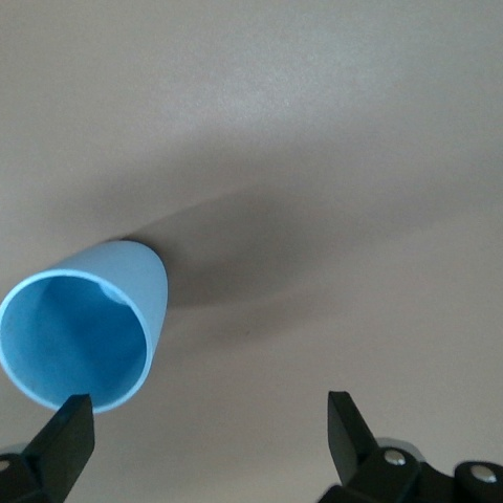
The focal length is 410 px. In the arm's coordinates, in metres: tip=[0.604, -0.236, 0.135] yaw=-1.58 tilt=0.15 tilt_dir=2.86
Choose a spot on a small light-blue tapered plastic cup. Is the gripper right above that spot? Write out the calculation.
Small light-blue tapered plastic cup: at (78, 327)
Where the gripper would land: (229, 282)
Offset right in the picture ≈ -0.102 m
Offset up in the picture ≈ -0.021 m
Picture right, in the arm's axes = (cos(yaw), sin(yaw)) = (cos(-1.58), sin(-1.58)) = (-0.009, -1.000)
Picture up, in the arm's axes = (-sin(yaw), cos(yaw)) = (1.000, -0.009)
Move = offset right * picture right + offset up * picture up = -0.102 * (-0.009, -1.000) + (-0.021) * (1.000, -0.009) = (-0.020, 0.102) m
Target = tip + move = (0.604, -0.236) + (-0.020, 0.102) = (0.584, -0.134) m
Length of the move = sqrt((-0.020)^2 + 0.102^2) = 0.104 m
Lined up (within 0.02 m)? 0.104 >= 0.02, so no
